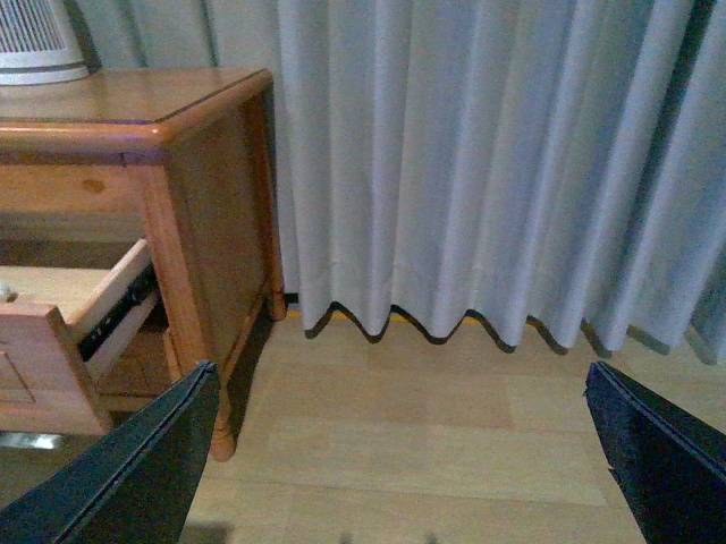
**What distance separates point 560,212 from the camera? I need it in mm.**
812

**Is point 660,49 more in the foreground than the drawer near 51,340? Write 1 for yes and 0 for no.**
0

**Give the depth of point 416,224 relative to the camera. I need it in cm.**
86.1

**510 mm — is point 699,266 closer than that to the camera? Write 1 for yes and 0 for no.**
0

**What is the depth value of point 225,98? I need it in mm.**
542

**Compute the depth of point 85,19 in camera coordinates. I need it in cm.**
70.5

